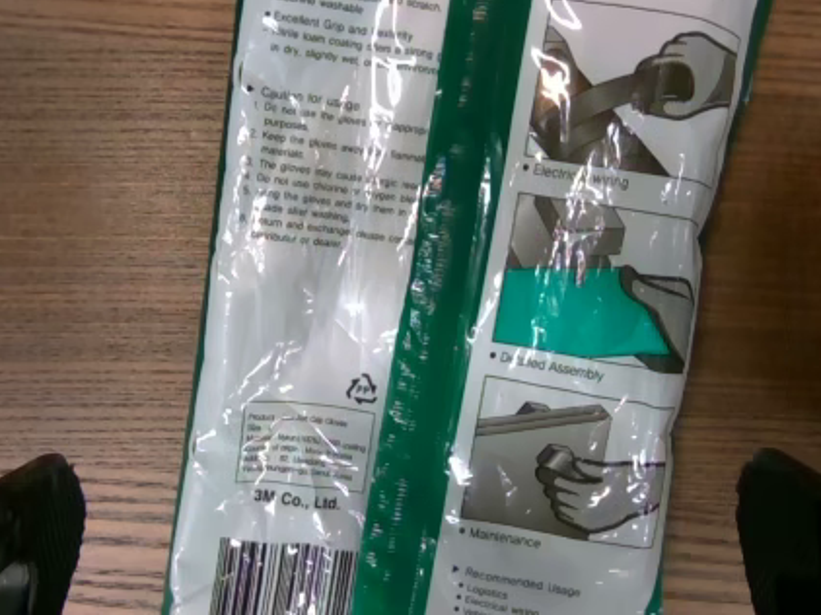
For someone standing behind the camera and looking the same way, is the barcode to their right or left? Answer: left
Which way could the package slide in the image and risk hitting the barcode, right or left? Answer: left
